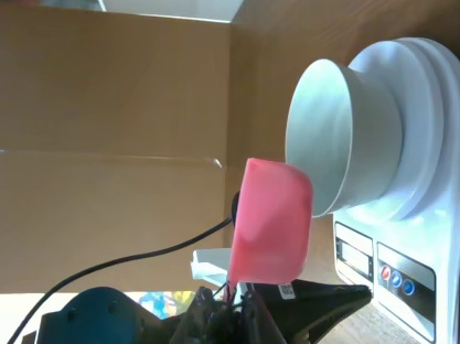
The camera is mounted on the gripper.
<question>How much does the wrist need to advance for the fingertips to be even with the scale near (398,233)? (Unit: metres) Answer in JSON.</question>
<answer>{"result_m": 0.157}</answer>
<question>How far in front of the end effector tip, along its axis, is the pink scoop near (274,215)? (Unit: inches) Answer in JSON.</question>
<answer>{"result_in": 0.7}</answer>
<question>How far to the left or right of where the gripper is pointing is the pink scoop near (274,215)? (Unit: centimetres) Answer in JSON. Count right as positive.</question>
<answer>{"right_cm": 1.1}</answer>
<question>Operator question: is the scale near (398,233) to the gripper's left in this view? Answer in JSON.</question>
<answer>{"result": false}</answer>
